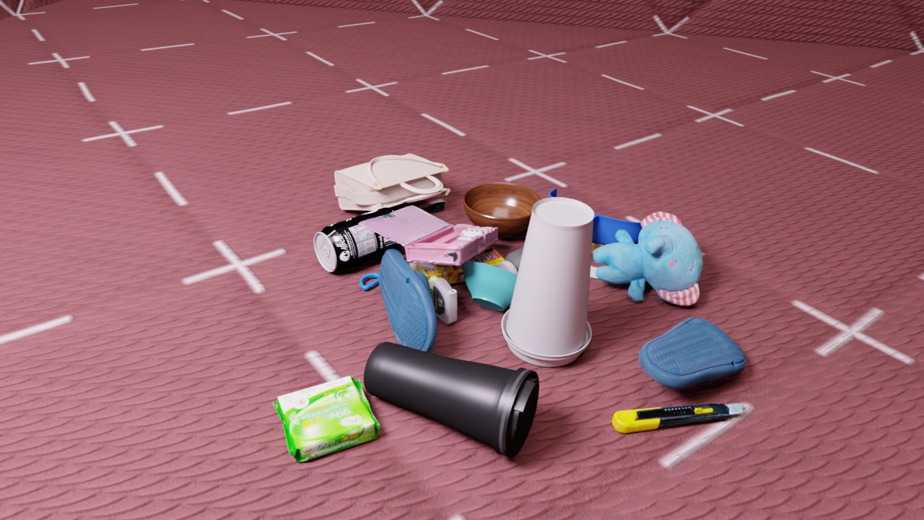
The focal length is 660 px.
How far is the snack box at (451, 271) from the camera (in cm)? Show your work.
Edges: (422, 273), (504, 258)
Physical size across the view ~ 14.3 cm
Apparent size = sqrt((504 - 422)**2 + (273 - 258)**2) = 83 px
Distance from the camera = focal length * physical size / apparent size = 660 * 14.3 / 83 = 113.7 cm
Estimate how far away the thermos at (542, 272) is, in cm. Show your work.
Edges: (550, 198), (545, 366)
Physical size across the view ~ 23.7 cm
Apparent size = sqrt((550 - 545)**2 + (366 - 198)**2) = 168 px
Distance from the camera = focal length * physical size / apparent size = 660 * 23.7 / 168 = 93.1 cm
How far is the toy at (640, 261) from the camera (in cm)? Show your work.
Edges: (593, 259), (702, 259)
Physical size across the view ~ 18.3 cm
Apparent size = 702 - 593 = 109 px
Distance from the camera = focal length * physical size / apparent size = 660 * 18.3 / 109 = 110.8 cm
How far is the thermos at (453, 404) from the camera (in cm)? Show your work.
Edges: (369, 354), (533, 420)
Physical size across the view ~ 22.1 cm
Apparent size = sqrt((533 - 369)**2 + (420 - 354)**2) = 177 px
Distance from the camera = focal length * physical size / apparent size = 660 * 22.1 / 177 = 82.4 cm
